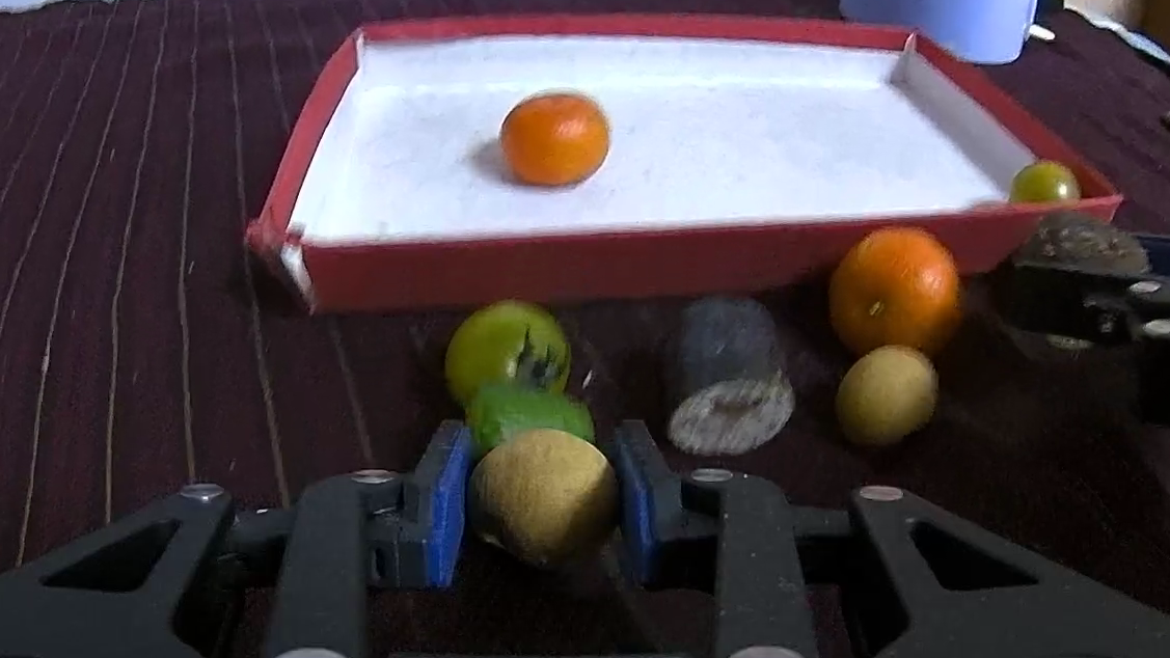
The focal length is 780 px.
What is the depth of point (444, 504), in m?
0.113
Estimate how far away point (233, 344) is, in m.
0.235
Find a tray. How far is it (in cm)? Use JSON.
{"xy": [764, 141], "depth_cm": 34.9}
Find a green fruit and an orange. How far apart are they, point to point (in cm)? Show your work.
Green fruit: pixel (510, 343), depth ~ 19.5 cm
Orange: pixel (556, 136), depth ~ 30.0 cm
Offset in the image plane ~ 6.9 cm
Depth offset = 30.0 - 19.5 = 10.5 cm
Distance = sqrt(offset in the image plane**2 + depth offset**2) = sqrt(6.9**2 + 10.5**2) = 12.6 cm
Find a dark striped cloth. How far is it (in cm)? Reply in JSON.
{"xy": [8, 324], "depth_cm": 23.5}
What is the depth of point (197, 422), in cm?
20.6
